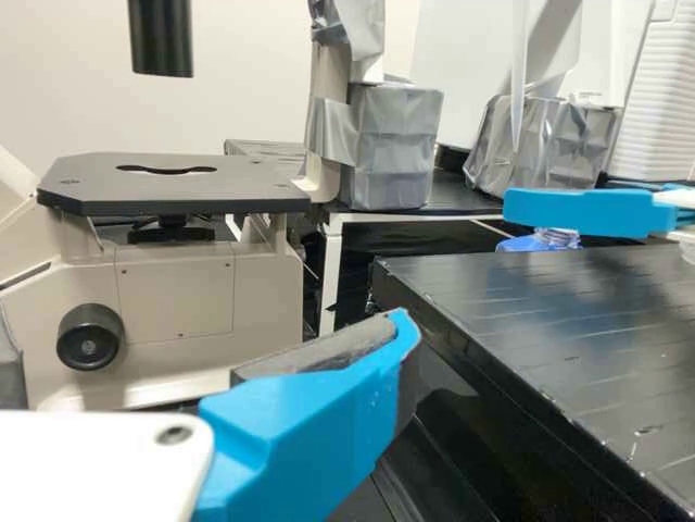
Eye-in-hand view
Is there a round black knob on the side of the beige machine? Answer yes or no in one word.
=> Yes
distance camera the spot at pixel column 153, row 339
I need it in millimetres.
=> ~392 millimetres.
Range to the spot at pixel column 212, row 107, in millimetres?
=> ~1109 millimetres.
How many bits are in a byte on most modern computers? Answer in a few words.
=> Eight bits
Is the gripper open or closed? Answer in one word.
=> Open
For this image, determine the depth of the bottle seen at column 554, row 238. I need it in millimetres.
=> ~429 millimetres.
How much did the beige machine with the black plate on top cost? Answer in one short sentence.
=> I can't tell its price from the photo.
